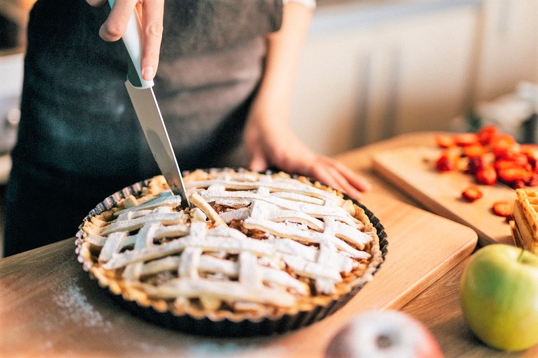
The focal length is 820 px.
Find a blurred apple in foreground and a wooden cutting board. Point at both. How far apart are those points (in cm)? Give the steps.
Blurred apple in foreground: at (383, 337), depth ≈ 58.5 cm
Wooden cutting board: at (445, 191), depth ≈ 85.0 cm
Gap in the image plane ≈ 14.4 cm
Depth gap = 85.0 - 58.5 = 26.5 cm
Total distance = √(gap in the image plane² + depth gap²) = √(14.4² + 26.5²) = 30.2 cm
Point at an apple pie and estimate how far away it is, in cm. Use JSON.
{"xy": [232, 246], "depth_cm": 65.5}
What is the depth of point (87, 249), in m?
0.683
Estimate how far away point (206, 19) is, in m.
0.841
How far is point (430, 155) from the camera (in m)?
0.928
